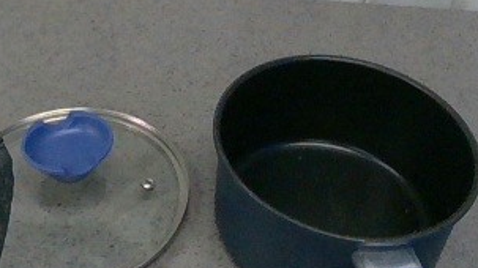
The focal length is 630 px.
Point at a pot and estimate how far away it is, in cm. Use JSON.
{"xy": [351, 171], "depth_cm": 48.4}
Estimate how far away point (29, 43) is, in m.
0.615
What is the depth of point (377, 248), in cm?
33.2
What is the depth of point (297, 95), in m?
0.482
